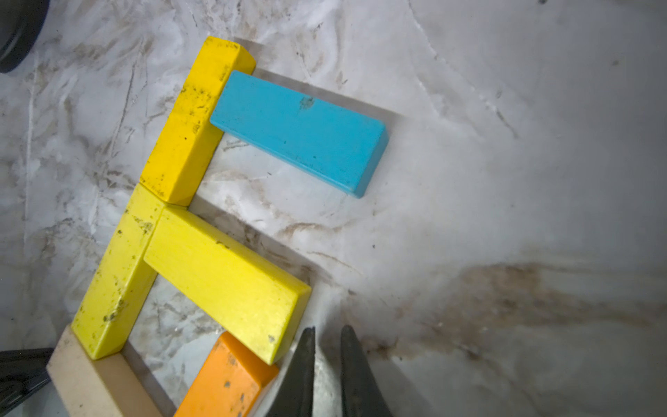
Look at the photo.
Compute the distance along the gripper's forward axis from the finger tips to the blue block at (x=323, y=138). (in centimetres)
3.8 centimetres.
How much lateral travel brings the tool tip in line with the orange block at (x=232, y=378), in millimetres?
41 millimetres to the left.
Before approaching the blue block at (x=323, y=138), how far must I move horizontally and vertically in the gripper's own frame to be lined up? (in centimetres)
0.3 centimetres to the left, 6.8 centimetres up.
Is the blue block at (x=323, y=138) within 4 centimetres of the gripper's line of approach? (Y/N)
N.
